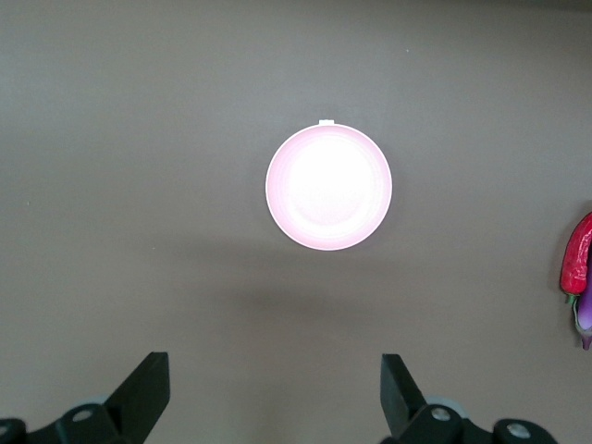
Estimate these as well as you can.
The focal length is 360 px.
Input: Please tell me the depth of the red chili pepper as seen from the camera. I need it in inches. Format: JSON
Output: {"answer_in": 22.7}
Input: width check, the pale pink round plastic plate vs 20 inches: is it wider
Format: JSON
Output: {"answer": false}
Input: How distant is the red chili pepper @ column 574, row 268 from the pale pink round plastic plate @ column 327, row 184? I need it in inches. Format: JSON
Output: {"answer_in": 16.7}
